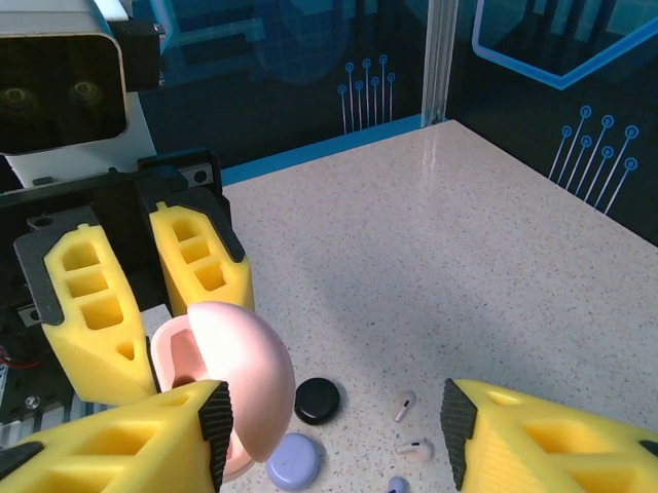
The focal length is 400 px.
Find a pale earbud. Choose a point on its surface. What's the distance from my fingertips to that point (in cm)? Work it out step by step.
Where the fingertips would meet: at (336, 399), depth ≈ 9.3 cm
Pale earbud: at (422, 449), depth ≈ 37.5 cm
Forward = object depth - fingertip depth = 37.5 - 9.3 = 28.2 cm
Right of the fingertips ≈ 8.4 cm
Down from the fingertips ≈ 15.2 cm
Distance = √(forward² + right² + down²) = √(28.2² + 8.4² + 15.2²) = 33.1 cm
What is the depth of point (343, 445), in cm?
38.8
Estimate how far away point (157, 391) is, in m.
0.113
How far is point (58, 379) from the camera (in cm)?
45.4
